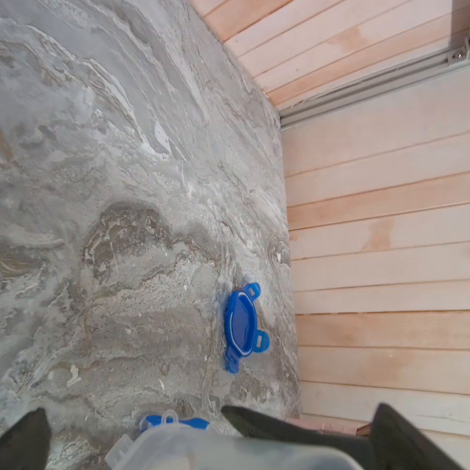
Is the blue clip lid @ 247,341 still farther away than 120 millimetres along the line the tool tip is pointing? yep
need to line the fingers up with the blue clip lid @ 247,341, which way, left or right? In this image, the blue clip lid @ 247,341 sits on the gripper's right.
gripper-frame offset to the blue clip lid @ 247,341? The fingertips will meet the blue clip lid @ 247,341 after a gripper-frame move of 58 millimetres to the right, 253 millimetres down and 295 millimetres forward.
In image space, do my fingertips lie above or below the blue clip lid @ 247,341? The fingertips appear below the blue clip lid @ 247,341 in the shot.
